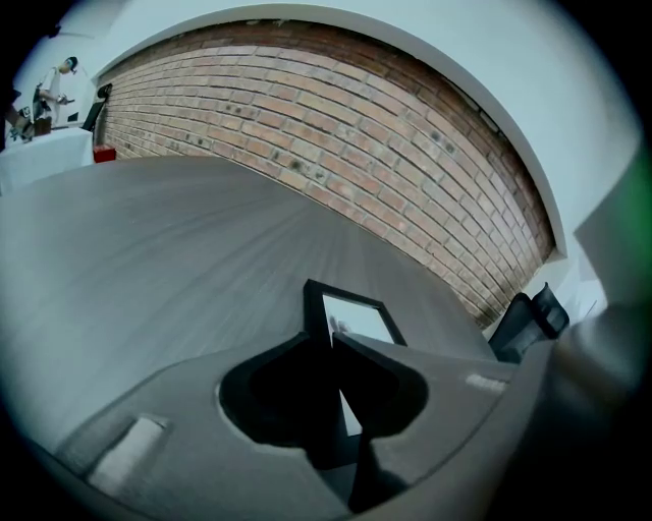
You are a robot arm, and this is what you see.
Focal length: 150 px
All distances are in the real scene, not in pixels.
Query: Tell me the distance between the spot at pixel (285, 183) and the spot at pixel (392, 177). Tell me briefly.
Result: 41.1 centimetres or so.
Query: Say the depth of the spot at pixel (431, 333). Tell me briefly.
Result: 23.3 centimetres from the camera.
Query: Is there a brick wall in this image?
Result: yep
